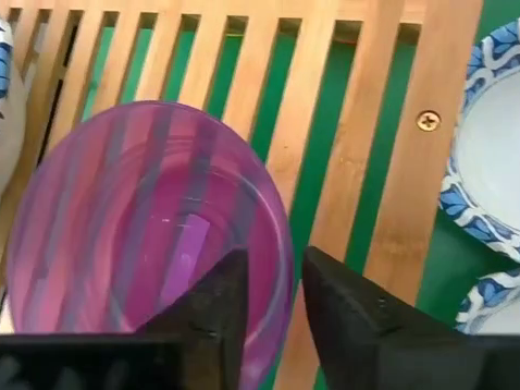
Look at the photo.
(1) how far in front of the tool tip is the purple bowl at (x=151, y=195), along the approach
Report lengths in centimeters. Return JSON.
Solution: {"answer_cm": 2.6}
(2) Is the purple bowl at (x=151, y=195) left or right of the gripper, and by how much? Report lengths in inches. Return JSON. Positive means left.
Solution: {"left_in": 1.7}
